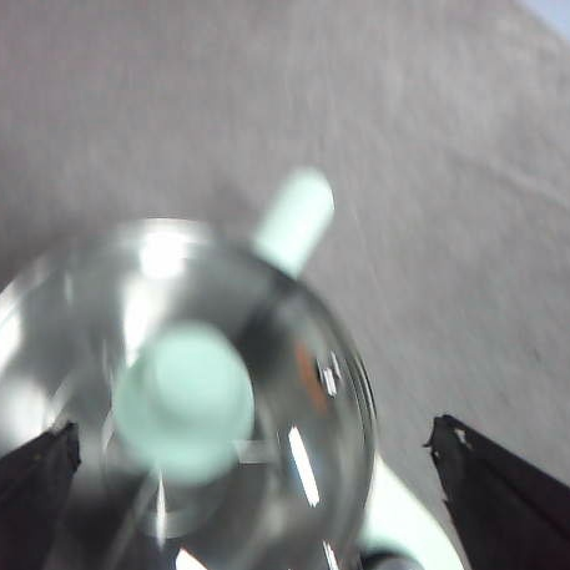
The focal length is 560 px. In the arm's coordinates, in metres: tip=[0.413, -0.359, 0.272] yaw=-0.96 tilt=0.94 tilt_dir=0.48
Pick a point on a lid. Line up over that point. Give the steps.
Lid: pixel (260, 520)
Spot straight below the gripper: (202, 545)
Gap right in the picture ≈ 0.022 m
Gap up in the picture ≈ 0.009 m
Picture right, in the arm's axes = (cos(yaw), sin(yaw)) = (cos(-0.96), sin(-0.96)) = (0.574, -0.819)
Picture up, in the arm's axes = (-sin(yaw), cos(yaw)) = (0.819, 0.574)
Move = gap right × picture right + gap up × picture up = 0.022 × (0.574, -0.819) + 0.009 × (0.819, 0.574) = (0.020, -0.013) m
Goal = tip + move = (0.413, -0.359) + (0.020, -0.013) = (0.433, -0.372) m
Length of the move = √(0.020² + (-0.013)²) = 0.024 m
Lined up to begin with (within 0.02 m)? 0.024 ≥ 0.02, so no
